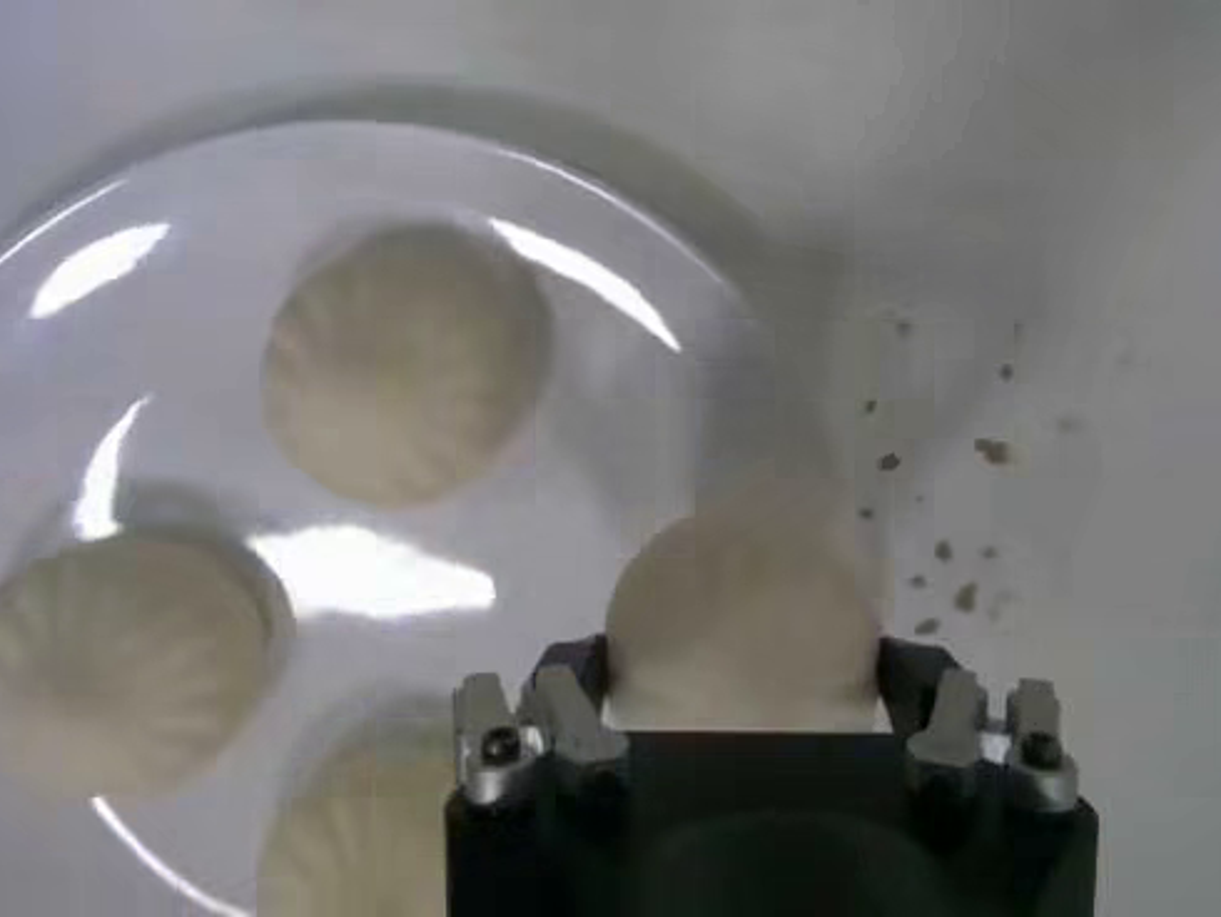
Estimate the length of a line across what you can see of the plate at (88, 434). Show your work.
True span ≈ 21.3 cm
Edges: (54, 213), (439, 697)
Span in pixels = √((439 − 54)² + (697 − 213)²) = 618 px
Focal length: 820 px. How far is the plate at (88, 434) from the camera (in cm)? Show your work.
Distance from the camera = focal length × true span / span in pixels = 820 × 21.3 / 618 = 28.3 cm
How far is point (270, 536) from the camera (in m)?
0.304
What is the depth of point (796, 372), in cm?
33.2
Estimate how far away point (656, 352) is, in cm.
30.3
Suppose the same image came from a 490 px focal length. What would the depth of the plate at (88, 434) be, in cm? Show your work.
Distance from the camera = focal length × true span / span in pixels = 490 × 21.3 / 618 = 16.9 cm
